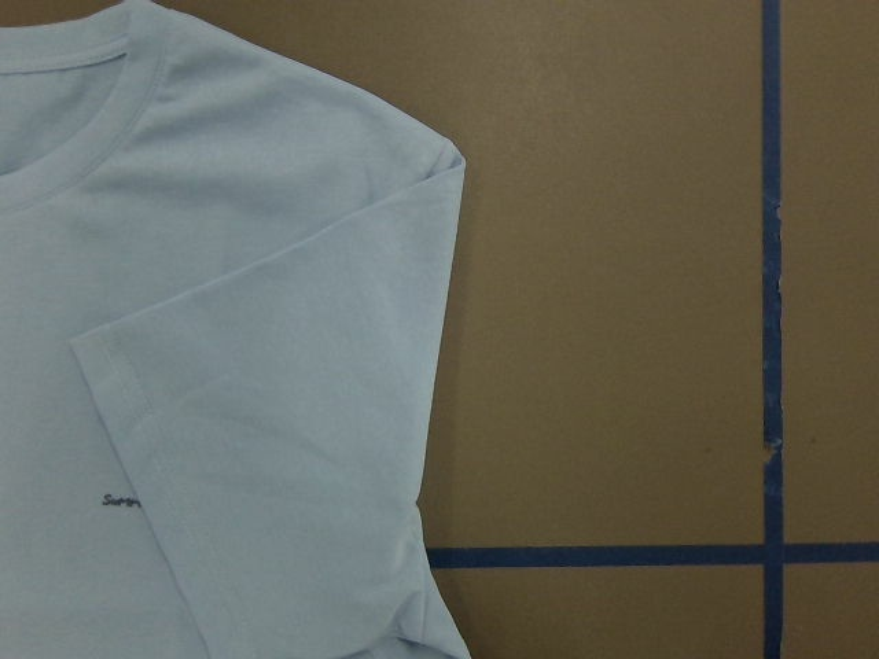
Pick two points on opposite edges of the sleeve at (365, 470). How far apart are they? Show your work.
Real size: about 18.3 cm
Edge pixels: (267, 256), (429, 608)
Size in the image = sqrt((429 - 267)^2 + (608 - 256)^2) = 387 px
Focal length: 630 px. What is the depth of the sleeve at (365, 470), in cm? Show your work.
Depth = focal length * real size / size in the image = 630 * 18.3 / 387 = 29.8 cm
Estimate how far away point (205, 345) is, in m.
0.299
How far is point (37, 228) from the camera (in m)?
0.298
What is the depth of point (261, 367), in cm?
30.1
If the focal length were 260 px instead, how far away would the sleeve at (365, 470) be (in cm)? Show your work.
Depth = focal length * real size / size in the image = 260 * 18.3 / 387 = 12.3 cm
